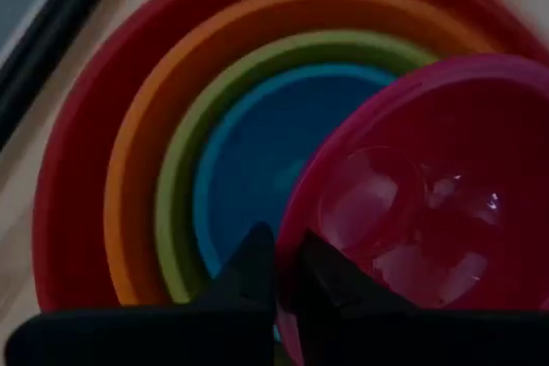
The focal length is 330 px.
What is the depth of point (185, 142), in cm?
16.0
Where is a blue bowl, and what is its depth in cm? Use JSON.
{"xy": [276, 124], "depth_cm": 18.6}
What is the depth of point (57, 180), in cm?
13.9
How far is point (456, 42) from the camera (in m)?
0.163
